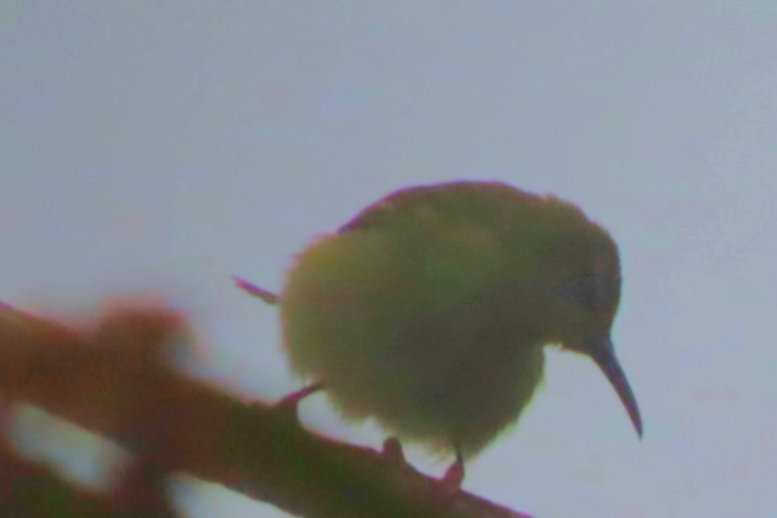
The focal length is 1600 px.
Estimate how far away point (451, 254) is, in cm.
26.0
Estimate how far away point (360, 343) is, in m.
0.252
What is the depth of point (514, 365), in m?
0.266
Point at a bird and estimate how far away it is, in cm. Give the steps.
Location: (452, 311)
Endpoints: (282, 340), (619, 280)
Size in pixels = √((619 - 282)² + (340 - 280)²) = 342 px
Real size ≈ 5.6 cm
Depth = focal length · real size / size in pixels = 1600 · 5.6 / 342 = 26.2 cm
